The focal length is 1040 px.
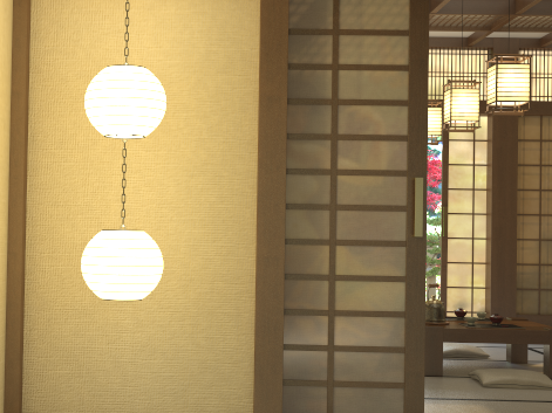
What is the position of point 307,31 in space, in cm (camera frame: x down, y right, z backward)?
(-90, 16, -540)

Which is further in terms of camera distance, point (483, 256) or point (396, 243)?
point (483, 256)

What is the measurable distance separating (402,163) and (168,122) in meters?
1.22

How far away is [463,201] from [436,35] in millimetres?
1704

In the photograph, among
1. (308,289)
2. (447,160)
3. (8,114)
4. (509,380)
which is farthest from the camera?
(447,160)

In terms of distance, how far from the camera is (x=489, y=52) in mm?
10830

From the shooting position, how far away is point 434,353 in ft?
24.7

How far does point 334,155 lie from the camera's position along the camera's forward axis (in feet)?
17.7

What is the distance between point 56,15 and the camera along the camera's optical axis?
5.17 metres

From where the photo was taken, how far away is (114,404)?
515 centimetres

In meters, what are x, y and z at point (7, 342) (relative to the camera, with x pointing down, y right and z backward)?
(0.67, -1.32, -5.02)

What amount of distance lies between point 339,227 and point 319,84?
0.74m

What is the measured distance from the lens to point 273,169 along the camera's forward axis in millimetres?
5196

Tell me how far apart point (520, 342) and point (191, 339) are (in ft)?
10.5

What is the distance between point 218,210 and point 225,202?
50 millimetres

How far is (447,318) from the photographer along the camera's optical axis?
8304mm

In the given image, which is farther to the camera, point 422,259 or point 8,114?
point 422,259

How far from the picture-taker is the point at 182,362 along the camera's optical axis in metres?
5.19

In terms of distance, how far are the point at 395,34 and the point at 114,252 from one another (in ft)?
6.57

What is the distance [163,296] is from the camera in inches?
204

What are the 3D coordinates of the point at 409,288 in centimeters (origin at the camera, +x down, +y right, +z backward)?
(42, 67, -541)

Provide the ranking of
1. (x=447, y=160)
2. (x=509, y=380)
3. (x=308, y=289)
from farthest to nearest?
(x=447, y=160), (x=509, y=380), (x=308, y=289)

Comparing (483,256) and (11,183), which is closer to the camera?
(11,183)
